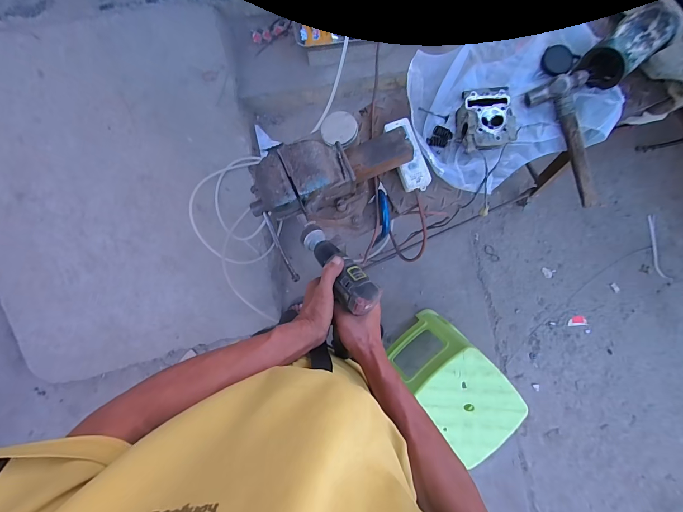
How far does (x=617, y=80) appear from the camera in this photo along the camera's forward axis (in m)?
0.637

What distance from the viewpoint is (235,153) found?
1.173 meters

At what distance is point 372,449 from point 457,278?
1.119 metres

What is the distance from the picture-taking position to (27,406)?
1.311 m

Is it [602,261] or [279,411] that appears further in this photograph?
[602,261]

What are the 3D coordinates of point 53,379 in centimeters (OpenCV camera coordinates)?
(-117.5, 50.3, 127.5)

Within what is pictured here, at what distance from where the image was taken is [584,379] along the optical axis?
4.409ft

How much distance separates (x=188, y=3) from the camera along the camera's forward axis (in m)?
1.041

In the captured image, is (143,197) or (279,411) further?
(143,197)

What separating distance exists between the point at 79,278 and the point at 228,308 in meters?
0.569

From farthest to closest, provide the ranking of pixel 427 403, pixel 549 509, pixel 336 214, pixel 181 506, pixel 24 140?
pixel 549 509 > pixel 24 140 > pixel 427 403 > pixel 336 214 > pixel 181 506

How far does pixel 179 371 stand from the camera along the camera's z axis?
361 millimetres

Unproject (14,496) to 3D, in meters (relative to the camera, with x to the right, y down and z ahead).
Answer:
(-0.220, 0.161, 0.210)

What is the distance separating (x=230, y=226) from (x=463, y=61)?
36.67 inches

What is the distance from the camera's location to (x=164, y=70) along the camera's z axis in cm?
108.3

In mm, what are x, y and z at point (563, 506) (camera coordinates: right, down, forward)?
(964, 1085, 1356)

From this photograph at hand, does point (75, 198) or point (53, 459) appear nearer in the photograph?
point (53, 459)

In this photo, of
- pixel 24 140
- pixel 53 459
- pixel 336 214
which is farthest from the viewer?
pixel 24 140

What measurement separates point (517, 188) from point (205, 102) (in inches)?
50.07

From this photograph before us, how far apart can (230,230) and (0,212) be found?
83.5 centimetres

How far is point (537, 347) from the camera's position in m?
1.351

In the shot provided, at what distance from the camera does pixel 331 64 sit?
1.133 metres

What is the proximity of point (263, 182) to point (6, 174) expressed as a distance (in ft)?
3.949
